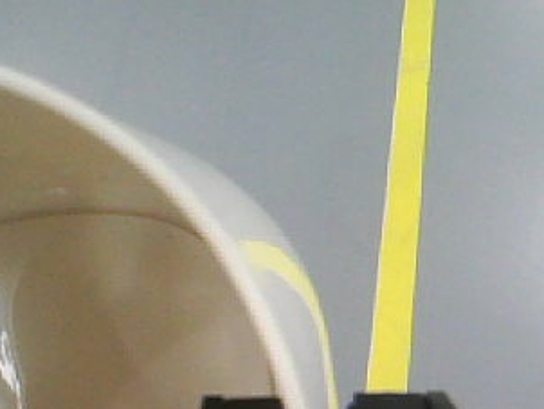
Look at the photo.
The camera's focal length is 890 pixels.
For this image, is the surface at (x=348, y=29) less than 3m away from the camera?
yep
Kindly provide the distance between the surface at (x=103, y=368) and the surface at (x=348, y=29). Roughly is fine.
1.3m
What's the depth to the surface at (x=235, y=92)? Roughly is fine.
1.4m
